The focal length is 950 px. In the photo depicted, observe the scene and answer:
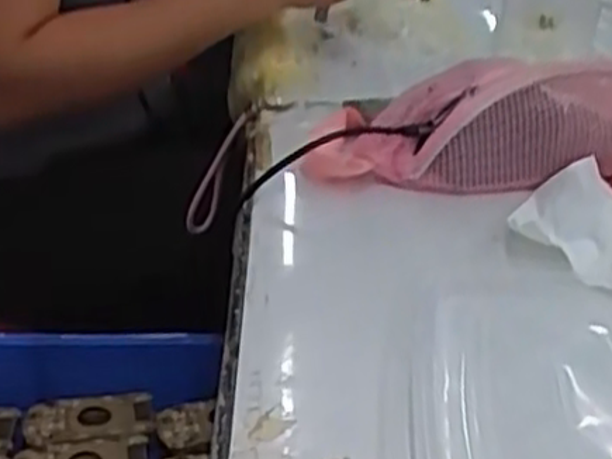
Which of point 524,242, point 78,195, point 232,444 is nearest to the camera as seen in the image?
point 232,444

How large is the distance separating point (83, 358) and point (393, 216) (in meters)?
0.275

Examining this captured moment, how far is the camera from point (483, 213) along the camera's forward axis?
0.635 meters

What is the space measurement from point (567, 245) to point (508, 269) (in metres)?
0.044

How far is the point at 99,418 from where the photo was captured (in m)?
0.741

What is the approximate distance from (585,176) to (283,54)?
0.320 meters

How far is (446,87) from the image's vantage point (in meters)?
0.635

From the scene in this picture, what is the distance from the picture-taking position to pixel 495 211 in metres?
0.633

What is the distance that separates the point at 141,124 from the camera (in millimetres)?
856

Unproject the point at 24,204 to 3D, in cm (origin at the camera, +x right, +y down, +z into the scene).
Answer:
(-25.1, -2.2, 86.4)

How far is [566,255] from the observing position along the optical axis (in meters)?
0.559

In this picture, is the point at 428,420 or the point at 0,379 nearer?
the point at 428,420

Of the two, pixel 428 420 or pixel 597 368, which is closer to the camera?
pixel 428 420

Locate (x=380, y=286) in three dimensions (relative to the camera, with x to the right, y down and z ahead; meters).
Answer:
(0.042, 0.032, 0.535)

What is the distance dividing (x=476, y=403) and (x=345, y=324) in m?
0.089

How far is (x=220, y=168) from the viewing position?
77.8cm

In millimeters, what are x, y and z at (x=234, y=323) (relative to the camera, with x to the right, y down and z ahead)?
(-39, 51, 520)

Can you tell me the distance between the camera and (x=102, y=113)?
32.03 inches

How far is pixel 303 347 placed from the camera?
48.9 cm

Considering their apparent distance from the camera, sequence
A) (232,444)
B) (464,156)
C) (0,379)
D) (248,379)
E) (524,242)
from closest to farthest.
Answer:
(232,444) < (248,379) < (524,242) < (464,156) < (0,379)

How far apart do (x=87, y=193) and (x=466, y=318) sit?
444 mm

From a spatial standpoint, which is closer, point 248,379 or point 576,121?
point 248,379

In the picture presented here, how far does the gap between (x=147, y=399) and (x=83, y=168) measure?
237 millimetres
